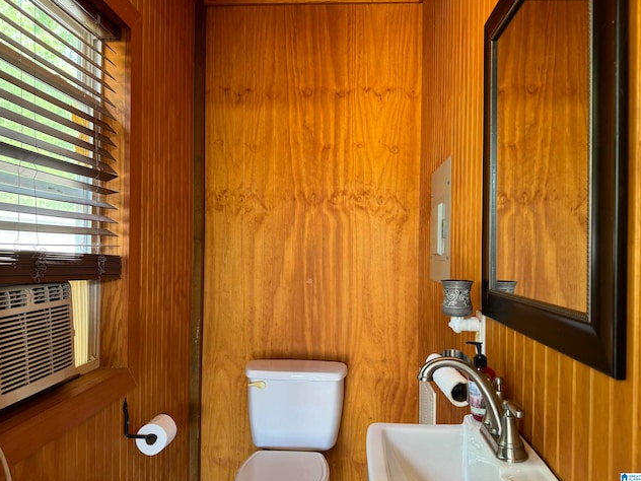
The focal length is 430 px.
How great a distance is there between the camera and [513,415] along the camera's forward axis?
795mm

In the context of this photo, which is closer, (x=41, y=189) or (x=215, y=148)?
(x=41, y=189)

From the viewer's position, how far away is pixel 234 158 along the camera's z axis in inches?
81.6

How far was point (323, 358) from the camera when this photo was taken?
2.03 metres

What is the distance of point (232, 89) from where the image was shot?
208 cm

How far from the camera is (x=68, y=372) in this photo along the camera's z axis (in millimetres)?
1159

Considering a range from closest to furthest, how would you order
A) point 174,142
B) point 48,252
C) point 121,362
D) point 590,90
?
point 590,90, point 48,252, point 121,362, point 174,142

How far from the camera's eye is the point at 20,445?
0.93 metres

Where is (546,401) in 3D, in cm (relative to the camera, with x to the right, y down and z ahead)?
(41, 29, 78)

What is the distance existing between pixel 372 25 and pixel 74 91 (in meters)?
1.41

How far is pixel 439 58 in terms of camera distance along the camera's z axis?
1.66 m

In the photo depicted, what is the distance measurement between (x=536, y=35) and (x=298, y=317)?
1.54 meters

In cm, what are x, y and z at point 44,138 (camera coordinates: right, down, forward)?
(-73, -27, 113)

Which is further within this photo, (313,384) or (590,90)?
(313,384)

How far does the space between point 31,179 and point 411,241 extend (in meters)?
1.52

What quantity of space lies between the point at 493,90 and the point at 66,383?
137 centimetres

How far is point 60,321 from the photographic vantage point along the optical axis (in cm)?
112

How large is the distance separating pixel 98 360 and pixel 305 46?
1.63m

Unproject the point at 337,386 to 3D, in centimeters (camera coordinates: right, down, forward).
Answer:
(7, 63, 184)

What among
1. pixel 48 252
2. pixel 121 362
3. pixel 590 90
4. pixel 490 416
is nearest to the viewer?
pixel 590 90

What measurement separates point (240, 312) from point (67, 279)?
3.30ft

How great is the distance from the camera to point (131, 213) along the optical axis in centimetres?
139

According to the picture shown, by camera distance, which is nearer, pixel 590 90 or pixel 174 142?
pixel 590 90
